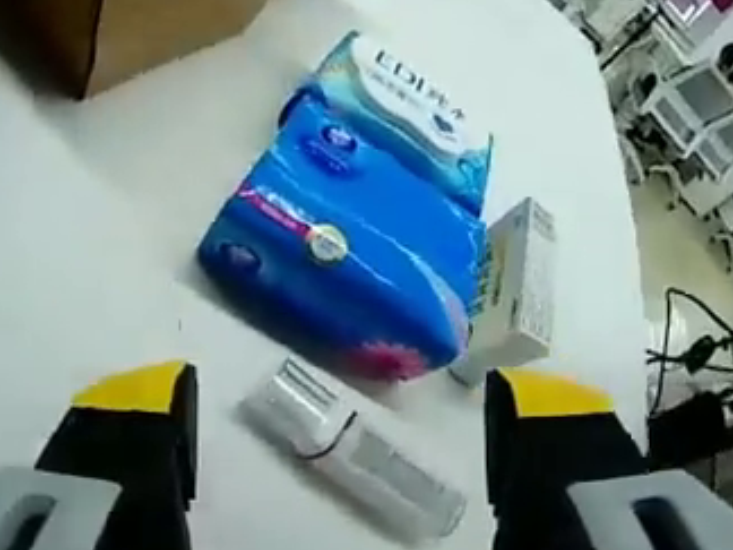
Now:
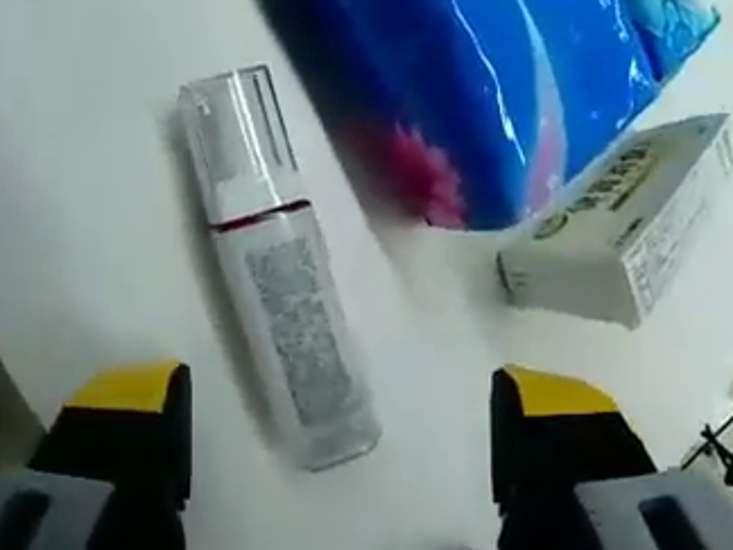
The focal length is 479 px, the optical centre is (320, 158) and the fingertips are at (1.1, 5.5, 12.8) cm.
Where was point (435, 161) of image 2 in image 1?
[398, 350]
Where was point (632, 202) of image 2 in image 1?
[503, 293]
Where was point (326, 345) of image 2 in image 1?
[411, 469]
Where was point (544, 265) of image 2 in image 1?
[477, 358]
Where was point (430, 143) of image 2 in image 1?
[392, 344]
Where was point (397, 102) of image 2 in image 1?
[361, 334]
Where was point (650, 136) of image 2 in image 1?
[488, 240]
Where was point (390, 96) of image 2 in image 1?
[354, 332]
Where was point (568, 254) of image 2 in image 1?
[487, 345]
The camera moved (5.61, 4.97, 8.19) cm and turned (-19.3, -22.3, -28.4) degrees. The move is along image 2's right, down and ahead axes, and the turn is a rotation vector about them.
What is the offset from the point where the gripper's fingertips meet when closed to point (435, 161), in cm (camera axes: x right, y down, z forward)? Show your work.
Same point in image 1: (398, 350)
Lens distortion: too large to triangulate
Depth by eye ≈ 13.8 cm
Right of the camera = (x - centre x) * depth / focal length = (435 - 320) * 13.8 / 479 = 3.3 cm
Down from the camera = (y - centre y) * depth / focal length = (161 - 158) * 13.8 / 479 = 0.1 cm
Offset = (right, down, depth) - fingertips = (3.3, 0.1, 13.8) - (1.1, 5.5, 12.8) = (2.2, -5.4, 1.0) cm
Is that point where the fingertips would close? no
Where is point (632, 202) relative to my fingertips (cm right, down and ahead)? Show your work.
Same point in image 1: (503, 293)
Lens distortion: too large to triangulate
Depth by eye ≈ 14.8 cm
Right of the camera ≈ 11.4 cm
Down from the camera ≈ 1.6 cm
Offset = (right, down, depth) - fingertips = (11.4, 1.6, 14.8) - (1.1, 5.5, 12.8) = (10.3, -3.9, 2.0) cm
Is that point where the fingertips would close? no
